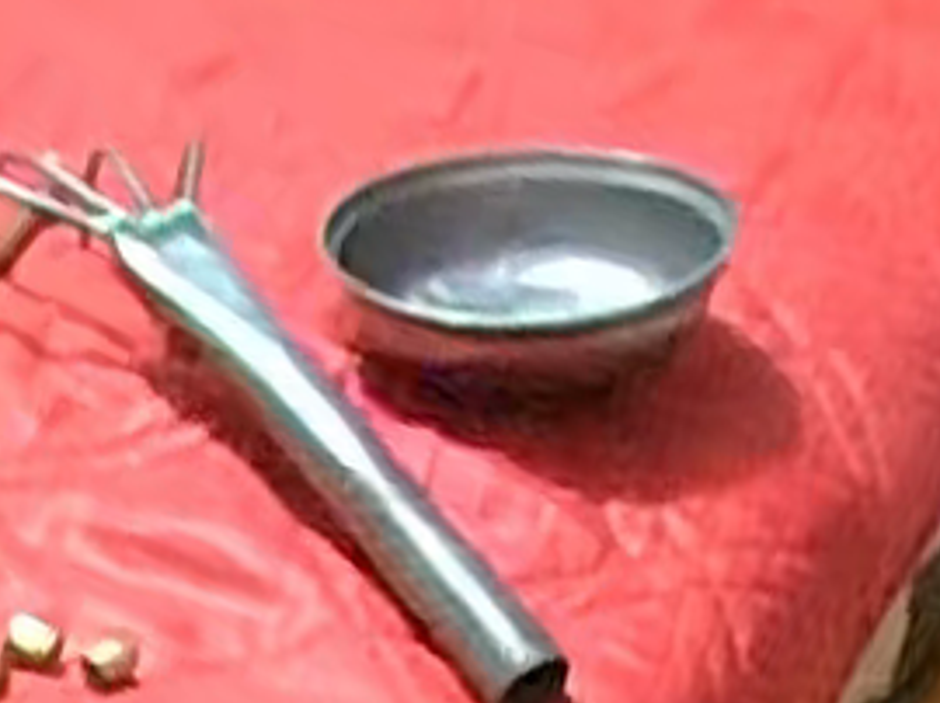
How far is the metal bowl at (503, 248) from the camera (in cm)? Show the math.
Endpoints: (322, 246), (734, 246)
Physical span: about 14.0 cm
Span in pixels = 734 - 322 = 412 px
Focal length: about 2150 px
Depth = focal length * physical span / span in pixels = 2150 * 14.0 / 412 = 73.1 cm
